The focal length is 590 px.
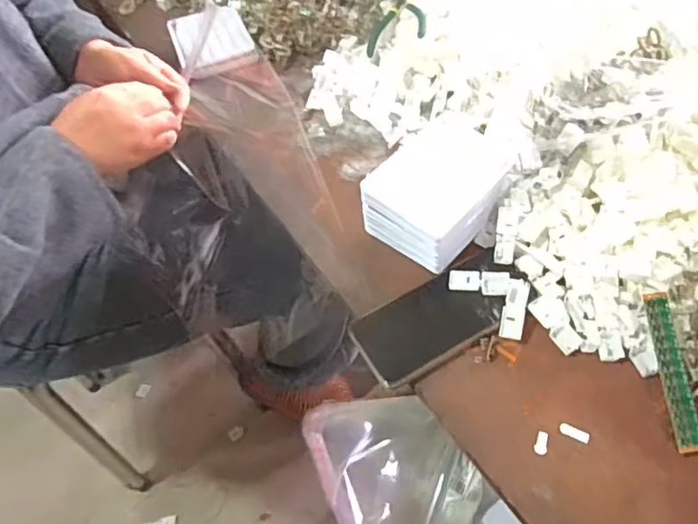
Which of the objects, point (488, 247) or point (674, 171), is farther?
point (488, 247)

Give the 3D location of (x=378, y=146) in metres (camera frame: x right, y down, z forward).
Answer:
(0.041, -0.136, 0.693)

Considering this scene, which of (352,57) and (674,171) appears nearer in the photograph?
(674,171)

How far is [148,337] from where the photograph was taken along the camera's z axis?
83.2 cm

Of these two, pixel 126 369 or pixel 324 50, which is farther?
pixel 126 369

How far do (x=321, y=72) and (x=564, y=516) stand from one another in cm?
59.4

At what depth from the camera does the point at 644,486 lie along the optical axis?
42.2 centimetres

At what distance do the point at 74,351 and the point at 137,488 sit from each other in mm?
571

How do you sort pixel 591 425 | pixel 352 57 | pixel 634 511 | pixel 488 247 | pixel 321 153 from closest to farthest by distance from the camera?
1. pixel 634 511
2. pixel 591 425
3. pixel 488 247
4. pixel 321 153
5. pixel 352 57

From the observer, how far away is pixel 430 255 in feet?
1.775

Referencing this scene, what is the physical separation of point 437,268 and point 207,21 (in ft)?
1.821

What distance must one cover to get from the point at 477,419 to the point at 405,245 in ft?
0.585

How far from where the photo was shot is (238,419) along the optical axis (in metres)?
1.289

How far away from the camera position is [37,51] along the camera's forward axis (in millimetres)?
750

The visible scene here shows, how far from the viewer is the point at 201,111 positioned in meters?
0.711

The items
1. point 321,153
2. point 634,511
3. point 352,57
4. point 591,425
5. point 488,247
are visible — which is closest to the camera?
point 634,511

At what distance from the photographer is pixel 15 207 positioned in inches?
23.59

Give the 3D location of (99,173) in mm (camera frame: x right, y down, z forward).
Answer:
(-244, -91, 657)

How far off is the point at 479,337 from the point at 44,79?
58.7 centimetres

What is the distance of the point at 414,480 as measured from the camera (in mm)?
999

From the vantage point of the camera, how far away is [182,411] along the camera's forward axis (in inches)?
52.36

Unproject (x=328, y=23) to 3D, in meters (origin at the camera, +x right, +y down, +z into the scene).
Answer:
(-0.019, -0.322, 0.808)

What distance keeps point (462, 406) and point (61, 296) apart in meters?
0.522
